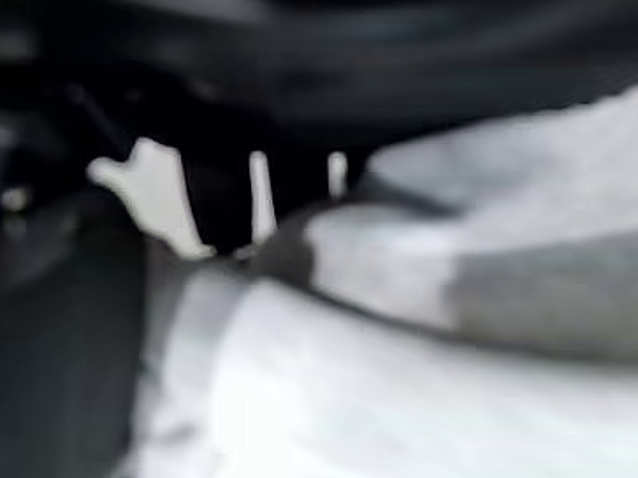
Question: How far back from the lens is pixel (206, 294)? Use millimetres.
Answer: 63 millimetres.

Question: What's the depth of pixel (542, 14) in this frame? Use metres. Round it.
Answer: 0.05 metres.

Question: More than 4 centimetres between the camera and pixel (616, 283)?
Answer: Yes.

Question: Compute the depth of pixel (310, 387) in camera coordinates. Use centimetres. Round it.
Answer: 6 centimetres.

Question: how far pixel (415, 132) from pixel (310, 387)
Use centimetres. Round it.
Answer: 4 centimetres.

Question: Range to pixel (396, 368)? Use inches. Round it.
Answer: 2 inches.

